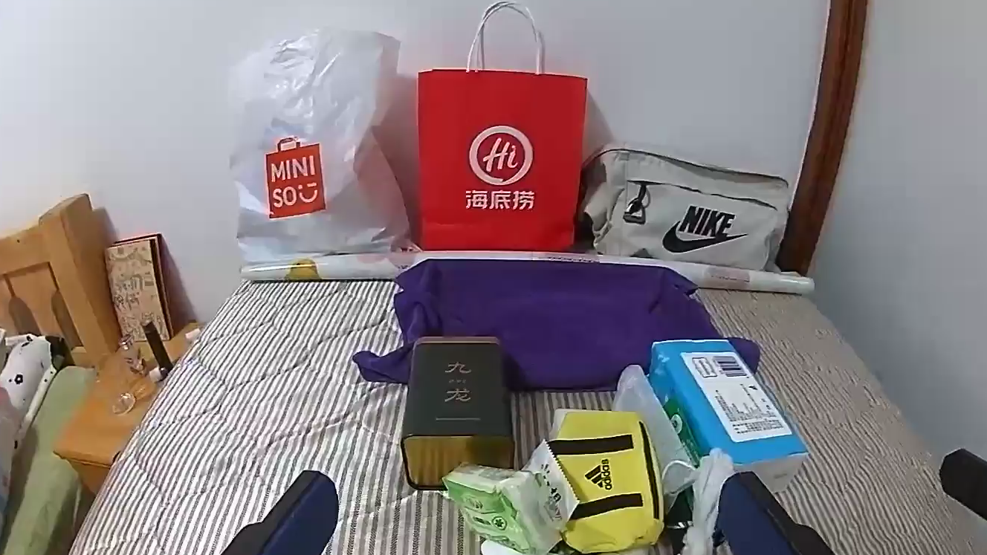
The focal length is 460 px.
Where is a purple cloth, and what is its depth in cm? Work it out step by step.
Position in the image: (553, 319)
Edge pixels: (395, 318), (717, 328)
Size in the image = √((717 − 395)² + (328 − 318)²) = 322 px
Physical size ≈ 36.4 cm
Distance from the camera = focal length × physical size ÷ size in the image = 460 × 36.4 ÷ 322 = 52.0 cm
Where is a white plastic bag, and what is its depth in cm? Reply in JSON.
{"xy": [308, 156], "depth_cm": 49.5}
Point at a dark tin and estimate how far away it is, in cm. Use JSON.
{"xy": [456, 409], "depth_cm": 32.5}
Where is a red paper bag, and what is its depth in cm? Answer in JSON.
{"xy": [501, 163], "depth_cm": 59.2}
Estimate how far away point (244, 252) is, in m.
0.57
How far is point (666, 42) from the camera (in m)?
0.60
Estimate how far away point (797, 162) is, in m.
0.74
